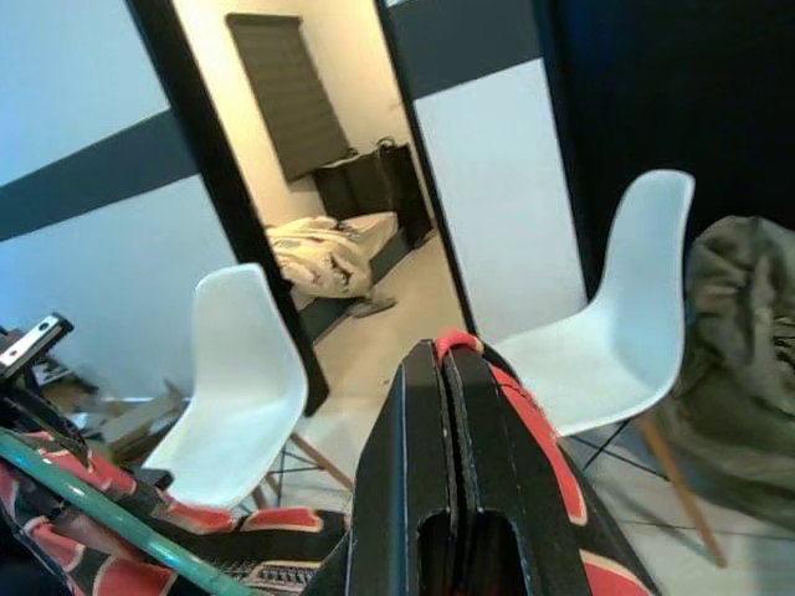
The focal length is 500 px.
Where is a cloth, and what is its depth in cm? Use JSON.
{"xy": [729, 412], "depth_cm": 94.8}
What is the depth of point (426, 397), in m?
0.081
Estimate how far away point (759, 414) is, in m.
0.894
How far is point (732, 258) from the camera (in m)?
0.986
